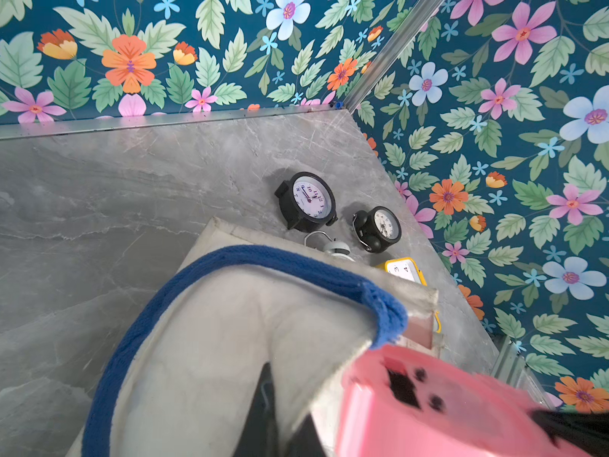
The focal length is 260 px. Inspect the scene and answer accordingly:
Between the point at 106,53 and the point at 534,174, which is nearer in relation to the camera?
the point at 106,53

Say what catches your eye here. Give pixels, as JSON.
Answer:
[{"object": "white clock", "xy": [337, 250]}, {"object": "blue strap", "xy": [247, 254]}]

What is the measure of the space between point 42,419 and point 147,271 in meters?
0.163

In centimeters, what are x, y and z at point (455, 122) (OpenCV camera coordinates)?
(34.4, -23.0, 62.0)

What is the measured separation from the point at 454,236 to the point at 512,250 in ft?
0.383

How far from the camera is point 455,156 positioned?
64.0cm

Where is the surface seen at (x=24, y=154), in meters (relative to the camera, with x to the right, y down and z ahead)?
(-0.366, -0.092, 0.302)

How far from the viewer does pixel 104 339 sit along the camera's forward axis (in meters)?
0.273

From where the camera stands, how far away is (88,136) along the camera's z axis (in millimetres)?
352

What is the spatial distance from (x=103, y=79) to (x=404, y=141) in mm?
665

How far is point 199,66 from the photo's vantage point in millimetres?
414

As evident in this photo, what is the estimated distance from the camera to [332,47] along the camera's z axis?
21.87 inches

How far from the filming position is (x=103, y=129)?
36.9cm

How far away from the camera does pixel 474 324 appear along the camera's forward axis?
2.097 ft

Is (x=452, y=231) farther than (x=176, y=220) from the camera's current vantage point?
Yes

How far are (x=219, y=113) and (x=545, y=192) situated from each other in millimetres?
672

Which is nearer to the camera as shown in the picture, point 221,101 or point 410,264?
point 221,101

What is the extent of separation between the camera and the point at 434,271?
64.7 centimetres
